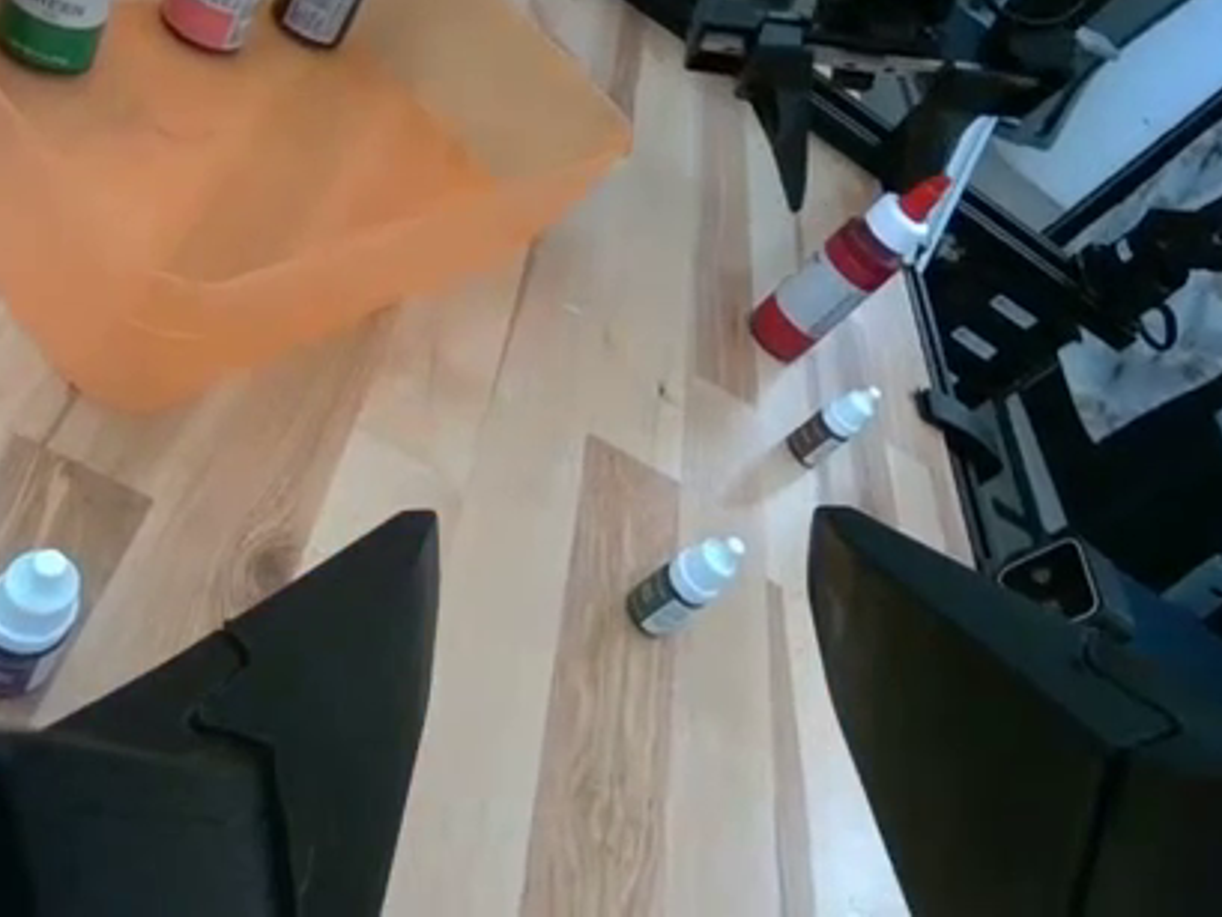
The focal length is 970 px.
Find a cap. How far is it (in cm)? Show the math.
Pixel: (31, 607)
Edge pixels: (2, 573), (64, 634)
Size in the image = √((64 − 2)² + (634 − 573)²) = 87 px
Actual size ≈ 1.8 cm
Depth = focal length × actual size / size in the image = 970 × 1.8 / 87 = 20.1 cm
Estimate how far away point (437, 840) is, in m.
0.257
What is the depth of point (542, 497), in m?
0.357
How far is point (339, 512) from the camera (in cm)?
30.3
